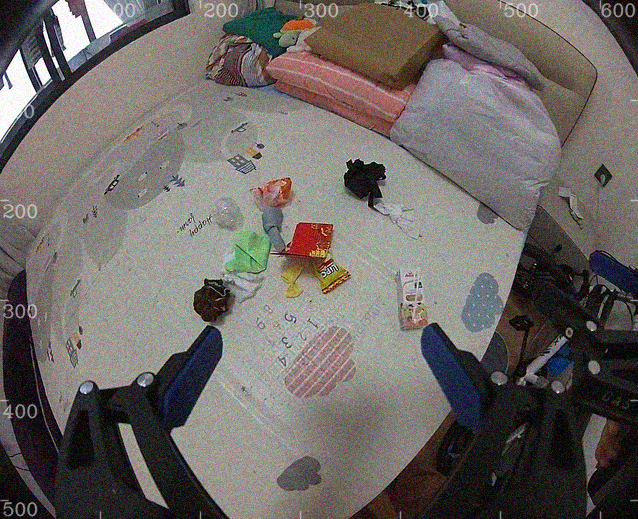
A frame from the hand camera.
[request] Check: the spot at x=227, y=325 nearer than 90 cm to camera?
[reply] yes
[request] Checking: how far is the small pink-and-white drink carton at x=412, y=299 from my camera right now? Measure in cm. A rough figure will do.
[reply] It's about 46 cm away.
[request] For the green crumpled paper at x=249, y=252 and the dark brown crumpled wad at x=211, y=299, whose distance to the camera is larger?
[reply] The green crumpled paper lies farther out.
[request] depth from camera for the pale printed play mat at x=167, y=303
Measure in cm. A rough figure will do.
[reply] Estimated at 49 cm.
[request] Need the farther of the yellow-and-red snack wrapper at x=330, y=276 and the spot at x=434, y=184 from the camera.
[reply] Looks like the spot at x=434, y=184.
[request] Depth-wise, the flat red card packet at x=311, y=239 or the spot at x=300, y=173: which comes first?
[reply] It's the flat red card packet at x=311, y=239.
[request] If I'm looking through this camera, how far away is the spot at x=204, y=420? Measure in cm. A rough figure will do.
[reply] The depth is 38 cm.
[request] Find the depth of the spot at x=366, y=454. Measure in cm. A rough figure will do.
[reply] Somewhere near 36 cm.
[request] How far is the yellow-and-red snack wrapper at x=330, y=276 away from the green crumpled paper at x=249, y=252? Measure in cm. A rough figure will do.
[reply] 18 cm
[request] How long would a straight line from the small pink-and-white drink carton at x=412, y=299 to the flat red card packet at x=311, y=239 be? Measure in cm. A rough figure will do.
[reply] They're about 25 cm apart.
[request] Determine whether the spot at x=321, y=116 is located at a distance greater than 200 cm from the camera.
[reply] no
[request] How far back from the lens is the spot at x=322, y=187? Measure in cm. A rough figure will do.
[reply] It's 62 cm away.
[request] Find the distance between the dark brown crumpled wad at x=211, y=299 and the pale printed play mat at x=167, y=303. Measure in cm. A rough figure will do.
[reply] ~16 cm
